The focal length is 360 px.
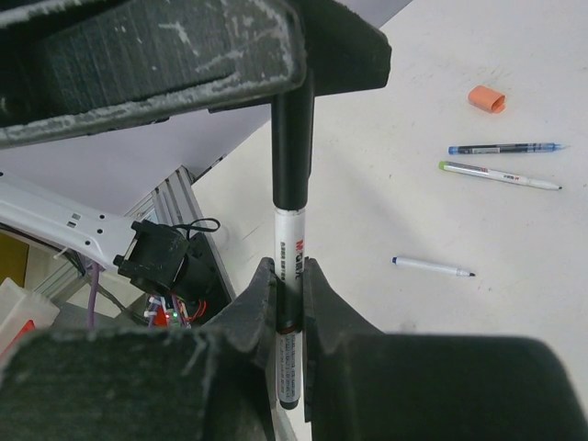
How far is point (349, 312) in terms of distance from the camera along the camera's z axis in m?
0.089

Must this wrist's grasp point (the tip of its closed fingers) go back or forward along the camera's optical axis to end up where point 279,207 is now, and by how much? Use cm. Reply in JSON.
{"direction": "back", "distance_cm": 3.9}

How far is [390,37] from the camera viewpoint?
631 millimetres

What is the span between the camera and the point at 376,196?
47.8cm

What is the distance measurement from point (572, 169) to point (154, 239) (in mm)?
479

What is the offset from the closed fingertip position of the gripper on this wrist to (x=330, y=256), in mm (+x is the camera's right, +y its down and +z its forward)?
(47, 26, 316)

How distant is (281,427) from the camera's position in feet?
1.245

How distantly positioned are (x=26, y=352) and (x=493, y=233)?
0.421 metres

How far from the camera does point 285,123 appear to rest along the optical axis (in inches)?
3.80

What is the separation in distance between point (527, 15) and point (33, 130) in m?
0.645

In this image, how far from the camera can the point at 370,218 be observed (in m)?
0.465

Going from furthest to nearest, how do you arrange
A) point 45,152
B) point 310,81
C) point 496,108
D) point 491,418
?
point 45,152
point 496,108
point 310,81
point 491,418

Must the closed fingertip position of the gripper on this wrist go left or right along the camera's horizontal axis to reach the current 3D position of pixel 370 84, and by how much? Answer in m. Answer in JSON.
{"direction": "right", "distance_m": 0.025}

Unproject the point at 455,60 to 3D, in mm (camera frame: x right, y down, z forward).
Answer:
(240, -244, 531)

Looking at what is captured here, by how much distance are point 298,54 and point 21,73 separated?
2.71 inches

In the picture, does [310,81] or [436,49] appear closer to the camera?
[310,81]

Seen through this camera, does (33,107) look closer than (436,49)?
Yes

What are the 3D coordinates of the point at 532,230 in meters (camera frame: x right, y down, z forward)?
(0.244, 0.007, 0.364)

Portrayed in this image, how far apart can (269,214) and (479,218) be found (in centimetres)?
29.3

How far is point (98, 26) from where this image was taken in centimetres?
7.3

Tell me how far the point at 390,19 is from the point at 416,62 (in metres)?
0.151

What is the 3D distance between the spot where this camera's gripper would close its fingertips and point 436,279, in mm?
285

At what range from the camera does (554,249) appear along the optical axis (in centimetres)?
34.6

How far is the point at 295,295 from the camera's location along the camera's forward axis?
122mm

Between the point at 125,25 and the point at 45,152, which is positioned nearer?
the point at 125,25

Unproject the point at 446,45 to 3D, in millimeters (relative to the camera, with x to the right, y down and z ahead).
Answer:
(237, -279, 557)

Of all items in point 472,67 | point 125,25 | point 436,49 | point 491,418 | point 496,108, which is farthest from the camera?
point 436,49
